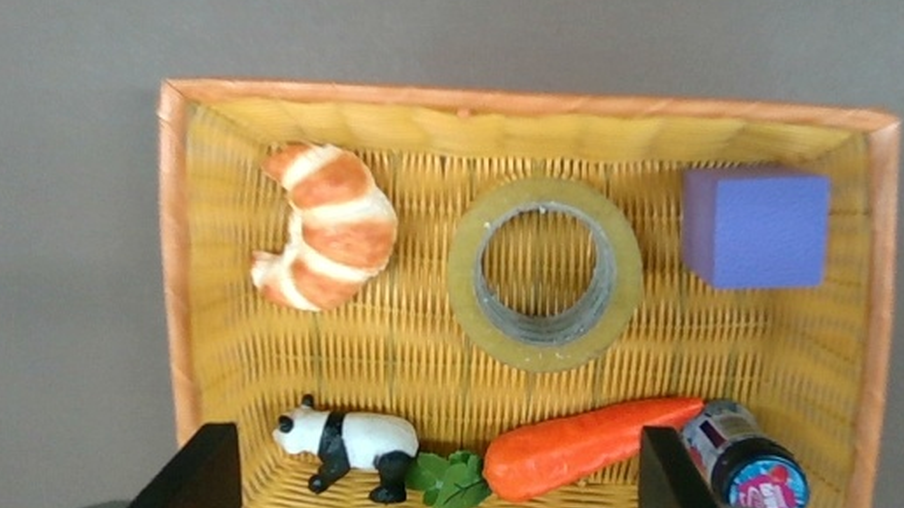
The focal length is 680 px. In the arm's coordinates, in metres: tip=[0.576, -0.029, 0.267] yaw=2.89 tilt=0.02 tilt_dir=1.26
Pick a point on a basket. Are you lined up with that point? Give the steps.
Basket: pixel (801, 354)
Where the gripper would land: (464, 276)
Gap right in the image: about 0.208 m
Gap up in the image: about -0.061 m
Image right, in the arm's axes = (cos(yaw), sin(yaw)) = (cos(2.89), sin(2.89)) = (-0.969, 0.249)
Image up, in the arm's axes = (-sin(yaw), cos(yaw)) = (-0.249, -0.969)
Move = gap right * image right + gap up * image up = 0.208 * (-0.969, 0.249) + (-0.061) * (-0.249, -0.969) = (-0.186, 0.111) m
Goal = tip + move = (0.576, -0.029) + (-0.186, 0.111) = (0.390, 0.082) m
Length of the move = sqrt((-0.186)^2 + 0.111^2) = 0.217 m
Lined up (within 0.02 m)? 0.217 >= 0.02, so no
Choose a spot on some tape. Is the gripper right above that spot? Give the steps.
Tape: pixel (533, 342)
Where the gripper would land: (464, 276)
Gap right in the image: about 0.038 m
Gap up in the image: about -0.040 m
Image right, in the arm's axes = (cos(yaw), sin(yaw)) = (cos(2.89), sin(2.89)) = (-0.969, 0.249)
Image up, in the arm's axes = (-sin(yaw), cos(yaw)) = (-0.249, -0.969)
Move = gap right * image right + gap up * image up = 0.038 * (-0.969, 0.249) + (-0.040) * (-0.249, -0.969) = (-0.027, 0.048) m
Goal = tip + move = (0.576, -0.029) + (-0.027, 0.048) = (0.549, 0.019) m
Length of the move = sqrt((-0.027)^2 + 0.048^2) = 0.055 m
Lined up (within 0.02 m)? 0.055 >= 0.02, so no
